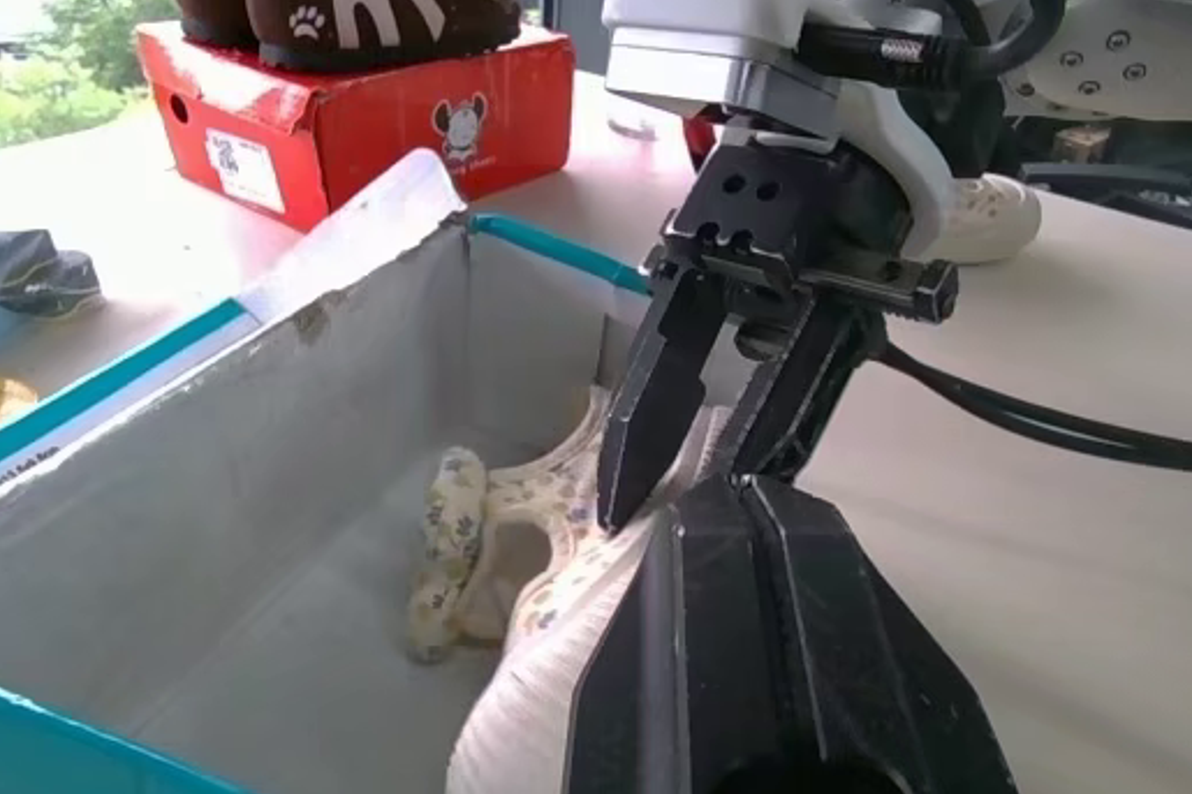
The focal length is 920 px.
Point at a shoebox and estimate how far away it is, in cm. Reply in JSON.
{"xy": [285, 142], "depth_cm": 47.2}
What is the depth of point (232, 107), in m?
0.486
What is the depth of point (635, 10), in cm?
17.7
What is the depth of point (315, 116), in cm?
45.2
